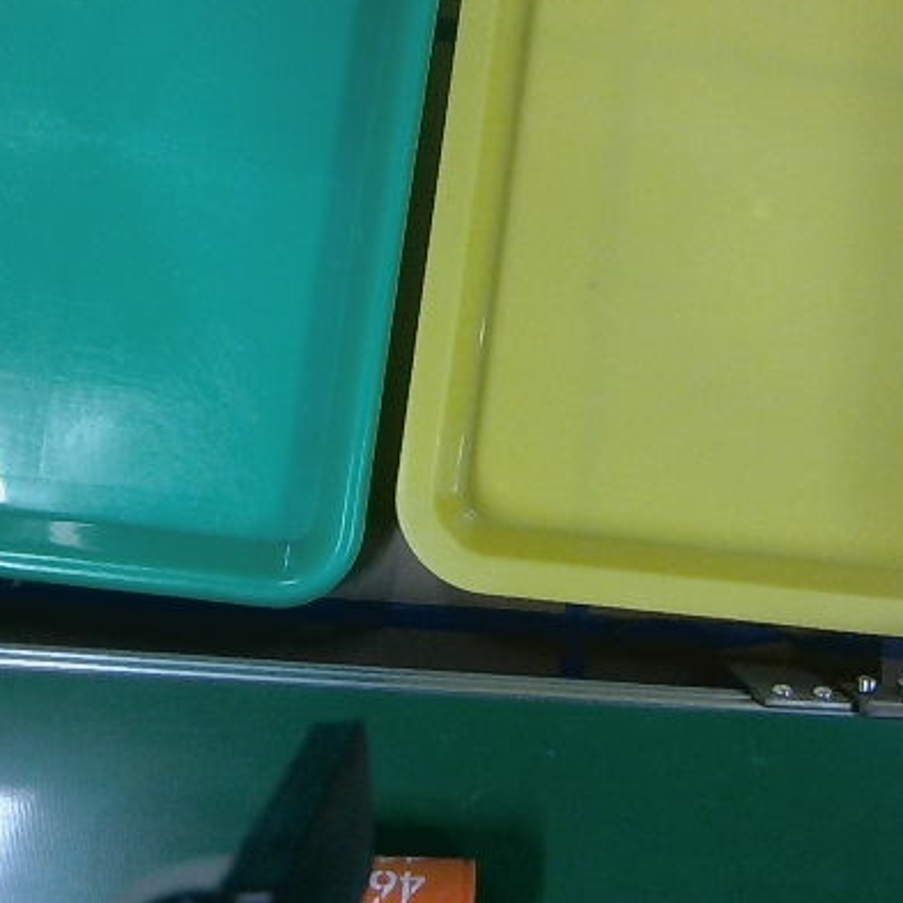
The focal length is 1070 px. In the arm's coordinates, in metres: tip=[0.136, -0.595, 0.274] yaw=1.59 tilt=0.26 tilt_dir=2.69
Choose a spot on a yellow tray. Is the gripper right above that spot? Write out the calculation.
Yellow tray: at (747, 366)
Going straight down, the gripper lands at: (565, 587)
Gap right in the picture ≈ 0.078 m
Gap up in the picture ≈ 0.086 m
Picture right, in the arm's axes = (cos(yaw), sin(yaw)) = (cos(1.59), sin(1.59)) = (-0.019, 1.000)
Picture up, in the arm's axes = (-sin(yaw), cos(yaw)) = (-1.000, -0.019)
Move = gap right × picture right + gap up × picture up = 0.078 × (-0.019, 1.000) + 0.086 × (-1.000, -0.019) = (-0.087, 0.076) m
Goal = tip + move = (0.136, -0.595) + (-0.087, 0.076) = (0.049, -0.519) m
Distance to move = √((-0.087)² + 0.076²) = 0.116 m
Lined up (within 0.02 m)? 0.116 ≥ 0.02, so no
